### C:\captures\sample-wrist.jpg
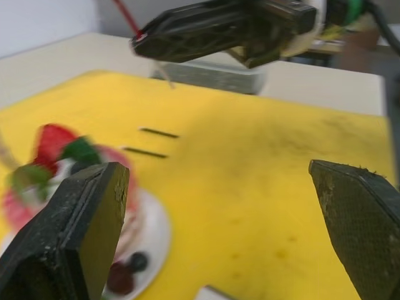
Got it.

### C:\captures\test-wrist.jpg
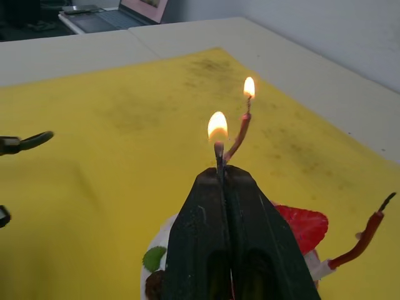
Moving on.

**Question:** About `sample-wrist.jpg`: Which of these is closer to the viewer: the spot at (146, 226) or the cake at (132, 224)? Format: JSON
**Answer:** {"estimate": "cake at (132, 224)"}

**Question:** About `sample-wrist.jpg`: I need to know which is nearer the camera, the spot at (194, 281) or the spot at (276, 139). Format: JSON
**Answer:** {"estimate": "spot at (194, 281)"}

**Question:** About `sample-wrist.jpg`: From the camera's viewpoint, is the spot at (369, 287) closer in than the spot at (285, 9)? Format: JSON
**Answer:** {"estimate": true}

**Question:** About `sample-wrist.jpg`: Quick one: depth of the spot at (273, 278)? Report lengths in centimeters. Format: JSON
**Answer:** {"estimate_cm": 20.7}

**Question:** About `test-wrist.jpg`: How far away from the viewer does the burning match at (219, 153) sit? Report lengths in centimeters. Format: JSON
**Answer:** {"estimate_cm": 9.8}

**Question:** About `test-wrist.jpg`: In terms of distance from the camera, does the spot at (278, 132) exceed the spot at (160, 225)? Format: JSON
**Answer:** {"estimate": true}

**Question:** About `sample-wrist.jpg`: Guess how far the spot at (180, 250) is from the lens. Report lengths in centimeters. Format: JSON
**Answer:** {"estimate_cm": 22.1}

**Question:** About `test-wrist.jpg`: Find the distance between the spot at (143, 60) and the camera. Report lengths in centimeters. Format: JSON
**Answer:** {"estimate_cm": 45.9}

